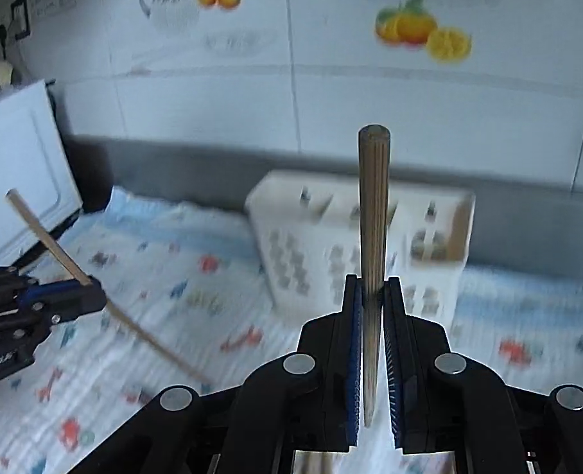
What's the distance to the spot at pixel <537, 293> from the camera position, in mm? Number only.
388
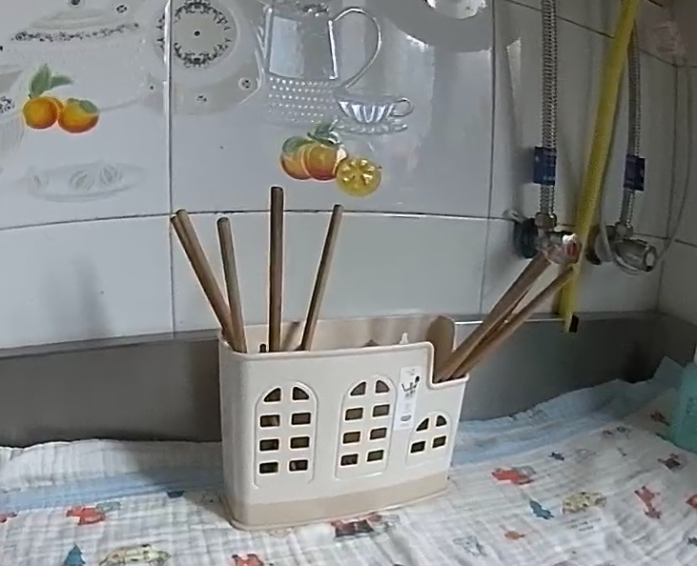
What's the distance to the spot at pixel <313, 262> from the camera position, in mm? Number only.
562
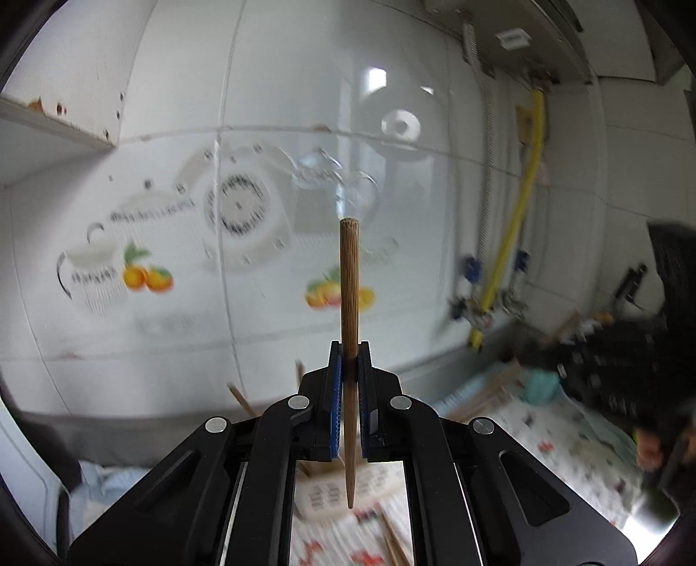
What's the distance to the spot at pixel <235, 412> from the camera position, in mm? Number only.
334
